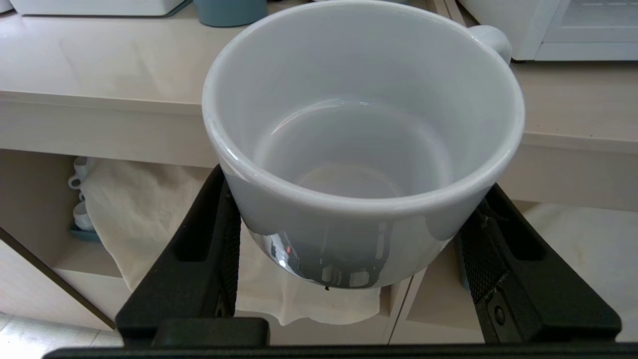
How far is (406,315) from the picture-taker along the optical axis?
64.8 cm

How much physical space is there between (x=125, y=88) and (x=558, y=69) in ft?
1.696

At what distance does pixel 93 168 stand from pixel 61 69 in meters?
0.388

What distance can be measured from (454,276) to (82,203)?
0.907 m

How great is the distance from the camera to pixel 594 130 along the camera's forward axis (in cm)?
30.8

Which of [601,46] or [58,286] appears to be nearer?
[601,46]

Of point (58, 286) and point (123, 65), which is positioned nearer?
point (123, 65)

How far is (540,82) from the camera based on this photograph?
0.370 metres

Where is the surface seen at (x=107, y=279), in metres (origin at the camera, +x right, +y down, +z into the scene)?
(-0.506, 0.237, 0.754)

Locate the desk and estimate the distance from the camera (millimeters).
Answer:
[100, 65], 415 millimeters

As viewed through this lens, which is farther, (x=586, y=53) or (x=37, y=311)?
(x=37, y=311)

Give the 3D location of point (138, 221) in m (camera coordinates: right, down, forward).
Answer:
(-0.406, 0.093, 0.711)

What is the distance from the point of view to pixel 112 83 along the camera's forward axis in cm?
38.2

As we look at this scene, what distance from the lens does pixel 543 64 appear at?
1.305 ft

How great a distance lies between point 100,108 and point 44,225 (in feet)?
1.819

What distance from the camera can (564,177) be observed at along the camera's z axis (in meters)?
0.342

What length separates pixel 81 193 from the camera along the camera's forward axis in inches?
31.65

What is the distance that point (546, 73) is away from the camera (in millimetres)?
384
